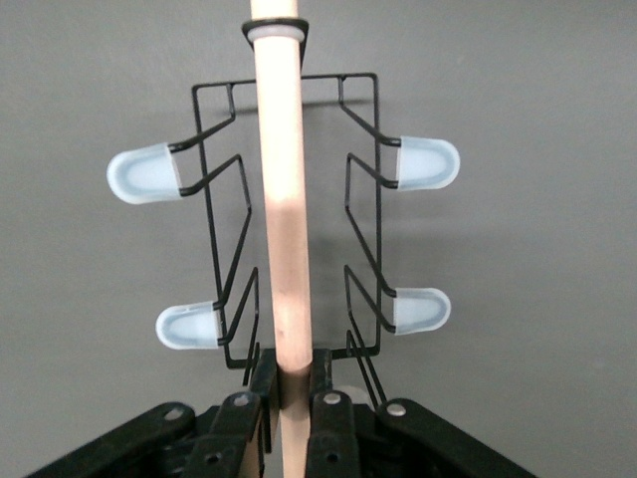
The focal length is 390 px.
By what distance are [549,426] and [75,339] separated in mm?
492

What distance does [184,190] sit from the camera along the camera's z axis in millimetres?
146

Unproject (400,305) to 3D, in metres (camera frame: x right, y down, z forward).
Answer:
(0.033, 0.026, 0.162)

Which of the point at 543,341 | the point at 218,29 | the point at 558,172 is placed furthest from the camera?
the point at 543,341

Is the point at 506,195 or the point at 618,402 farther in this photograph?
the point at 618,402

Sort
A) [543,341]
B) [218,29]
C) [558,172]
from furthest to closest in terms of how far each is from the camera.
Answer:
[543,341] → [558,172] → [218,29]

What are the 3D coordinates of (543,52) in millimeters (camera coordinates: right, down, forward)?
(189, -162, 325)

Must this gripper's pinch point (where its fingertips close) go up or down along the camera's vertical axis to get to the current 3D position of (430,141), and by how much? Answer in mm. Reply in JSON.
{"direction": "up", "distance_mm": 100}

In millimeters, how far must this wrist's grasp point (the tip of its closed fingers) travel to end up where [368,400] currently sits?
231

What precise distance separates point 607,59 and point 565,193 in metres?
0.116

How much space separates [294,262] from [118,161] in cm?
7.2

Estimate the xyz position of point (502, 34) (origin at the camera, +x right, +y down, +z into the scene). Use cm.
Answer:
(15.2, -17.5, 32.1)

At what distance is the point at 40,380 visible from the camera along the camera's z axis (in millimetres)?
378

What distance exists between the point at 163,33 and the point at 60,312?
27.0cm

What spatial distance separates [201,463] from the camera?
0.279ft

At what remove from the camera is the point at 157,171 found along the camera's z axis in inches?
5.42

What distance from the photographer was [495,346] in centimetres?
38.2

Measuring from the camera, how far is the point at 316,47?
32.0 cm

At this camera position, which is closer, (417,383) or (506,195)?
(506,195)

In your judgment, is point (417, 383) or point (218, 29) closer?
point (218, 29)

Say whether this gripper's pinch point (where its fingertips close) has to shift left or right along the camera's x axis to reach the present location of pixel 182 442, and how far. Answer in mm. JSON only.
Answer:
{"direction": "left", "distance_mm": 28}

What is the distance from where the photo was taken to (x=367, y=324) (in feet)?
1.225

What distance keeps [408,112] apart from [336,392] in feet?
0.899

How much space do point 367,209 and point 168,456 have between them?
0.897 feet

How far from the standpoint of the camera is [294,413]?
0.483 ft

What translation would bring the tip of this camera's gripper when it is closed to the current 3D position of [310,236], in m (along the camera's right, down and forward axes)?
(0.000, -0.068, 0.189)

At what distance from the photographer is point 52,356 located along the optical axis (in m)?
0.372
